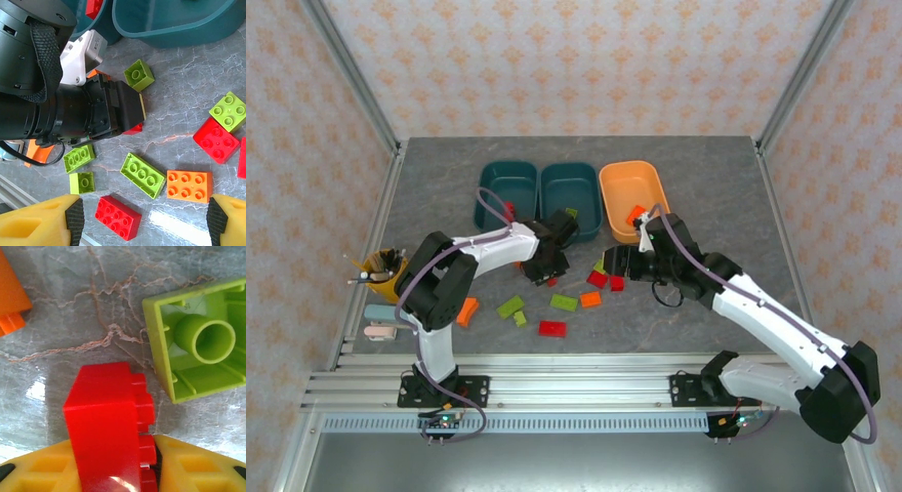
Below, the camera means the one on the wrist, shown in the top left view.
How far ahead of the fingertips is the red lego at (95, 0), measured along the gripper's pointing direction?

around 34.5 centimetres

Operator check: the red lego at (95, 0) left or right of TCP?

left

